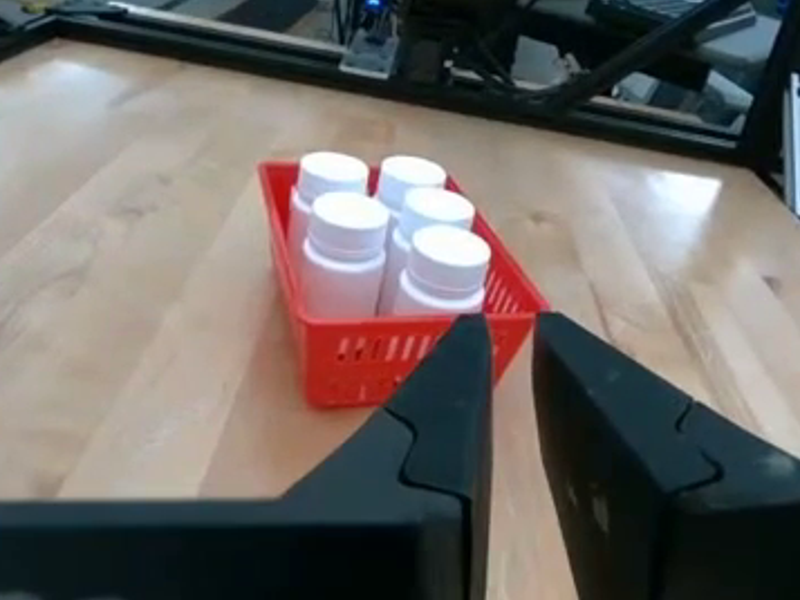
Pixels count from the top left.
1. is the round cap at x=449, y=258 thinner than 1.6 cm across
no
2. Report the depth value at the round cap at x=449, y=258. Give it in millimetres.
Looks like 318 mm.
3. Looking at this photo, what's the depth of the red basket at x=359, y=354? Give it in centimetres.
Roughly 30.1 cm.
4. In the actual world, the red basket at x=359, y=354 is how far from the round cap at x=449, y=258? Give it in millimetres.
Straight line: 56 mm.
